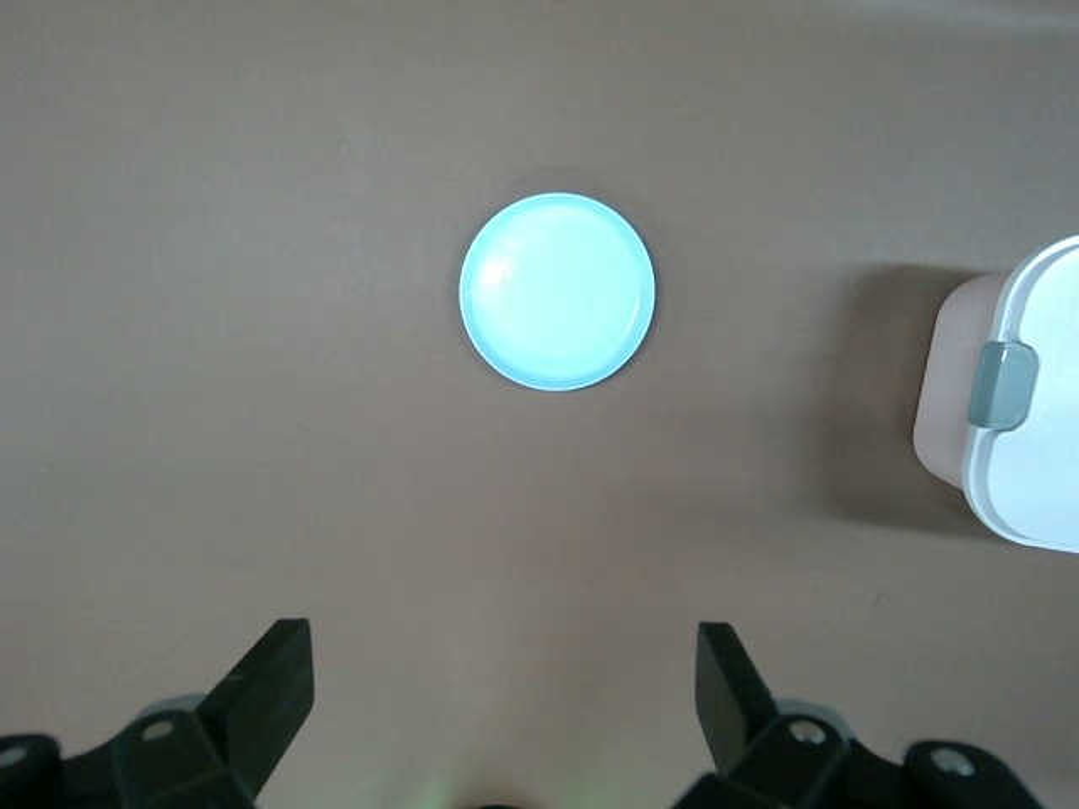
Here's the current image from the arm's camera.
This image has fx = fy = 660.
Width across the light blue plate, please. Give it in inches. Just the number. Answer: 7.4
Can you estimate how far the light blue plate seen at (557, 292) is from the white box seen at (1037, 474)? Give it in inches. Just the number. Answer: 16.6
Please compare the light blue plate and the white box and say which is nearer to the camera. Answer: white box
